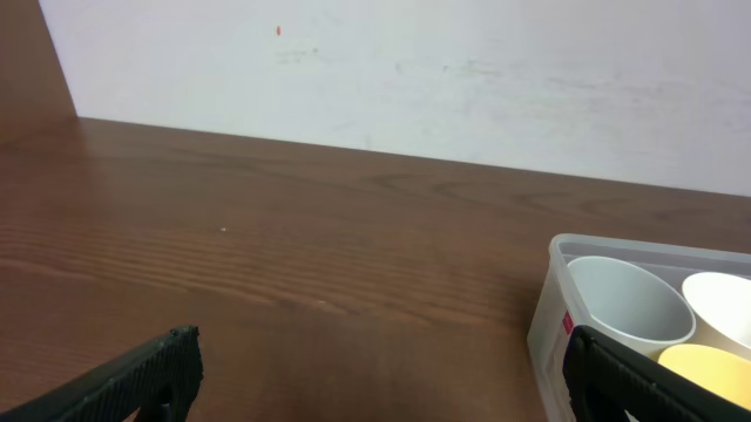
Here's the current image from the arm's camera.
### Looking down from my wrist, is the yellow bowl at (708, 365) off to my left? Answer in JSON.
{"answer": false}

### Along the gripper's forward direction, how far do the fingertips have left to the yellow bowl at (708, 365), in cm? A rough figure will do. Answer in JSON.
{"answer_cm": 8}

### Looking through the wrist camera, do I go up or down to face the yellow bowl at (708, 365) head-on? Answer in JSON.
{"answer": "down"}

